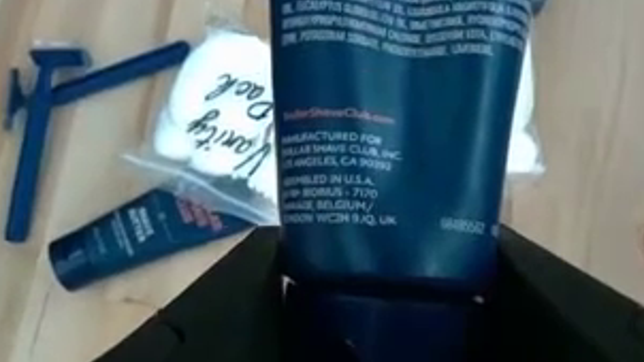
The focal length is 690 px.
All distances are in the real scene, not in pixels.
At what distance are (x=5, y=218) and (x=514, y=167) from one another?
0.904 ft

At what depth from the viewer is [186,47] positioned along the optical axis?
387 mm

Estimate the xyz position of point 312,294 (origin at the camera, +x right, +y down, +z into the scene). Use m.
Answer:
(-0.001, 0.014, 0.086)

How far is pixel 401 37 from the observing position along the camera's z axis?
0.088 meters

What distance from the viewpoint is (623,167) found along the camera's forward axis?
316 mm

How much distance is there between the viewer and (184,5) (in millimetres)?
402

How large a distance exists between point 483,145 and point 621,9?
0.956 feet

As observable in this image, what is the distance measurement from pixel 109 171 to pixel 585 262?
24.7cm

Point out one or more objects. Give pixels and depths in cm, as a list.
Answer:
- dark blue tube (404, 43): 8.8 cm

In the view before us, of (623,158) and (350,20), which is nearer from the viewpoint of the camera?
(350,20)

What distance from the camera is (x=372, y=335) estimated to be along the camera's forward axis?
0.084 m

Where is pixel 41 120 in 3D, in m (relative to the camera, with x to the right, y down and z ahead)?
(-0.158, -0.035, 0.391)

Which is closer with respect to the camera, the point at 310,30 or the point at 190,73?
the point at 310,30

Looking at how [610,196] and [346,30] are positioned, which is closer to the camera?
[346,30]

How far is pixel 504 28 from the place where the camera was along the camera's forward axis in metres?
0.090

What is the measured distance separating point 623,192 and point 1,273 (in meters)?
0.320

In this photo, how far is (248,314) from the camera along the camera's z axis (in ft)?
0.249

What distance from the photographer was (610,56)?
1.088 ft
